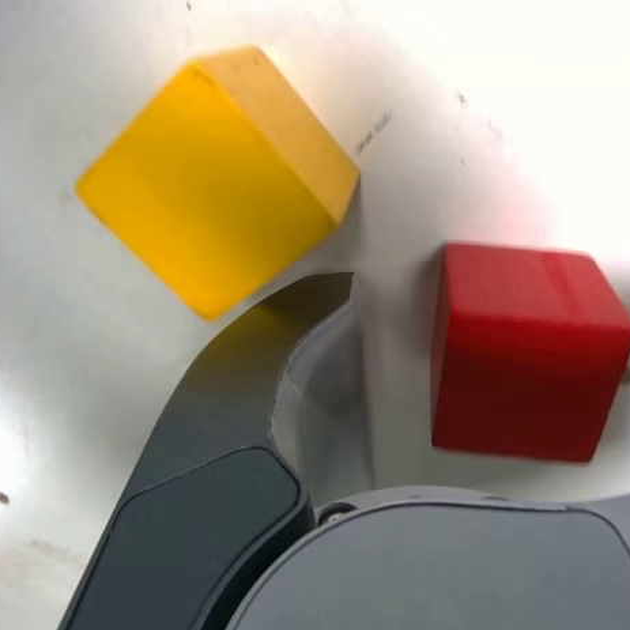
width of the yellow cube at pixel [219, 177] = 54 mm
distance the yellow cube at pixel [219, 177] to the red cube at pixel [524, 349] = 70 mm
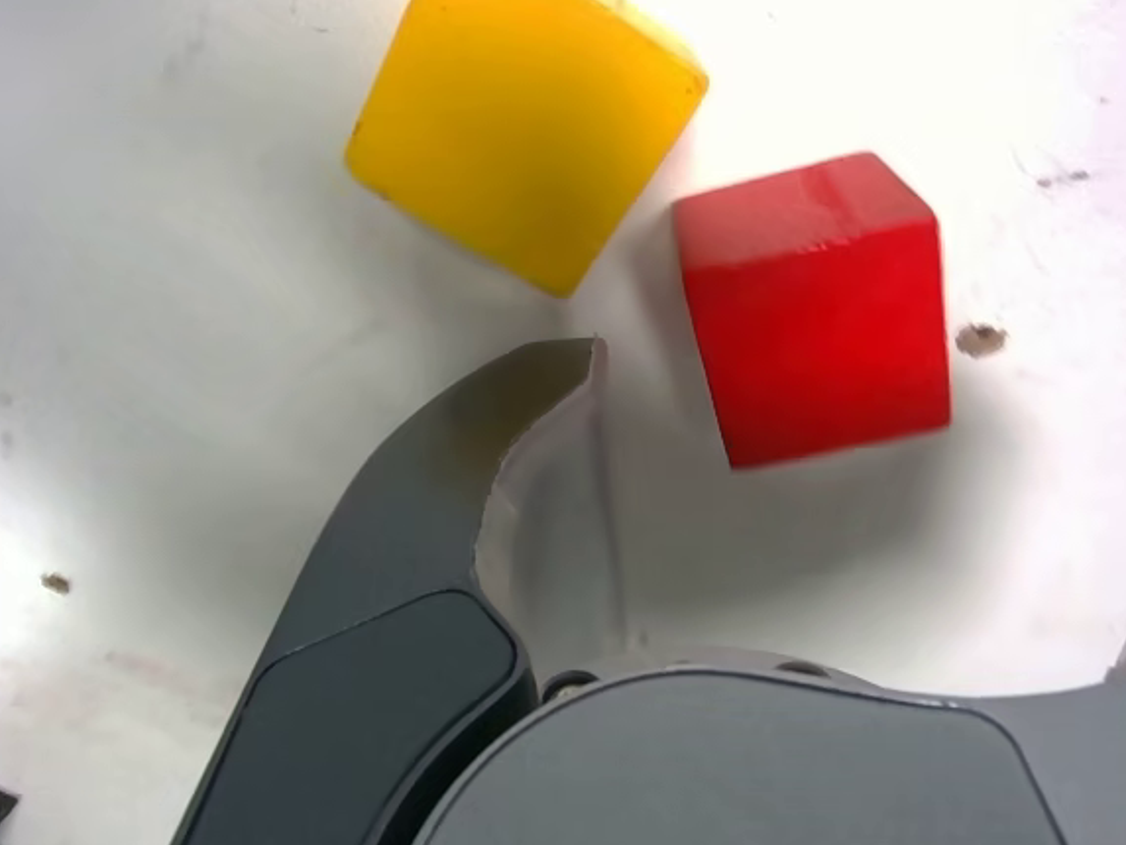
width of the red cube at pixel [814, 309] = 39 mm
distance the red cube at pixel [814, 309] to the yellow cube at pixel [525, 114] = 52 mm
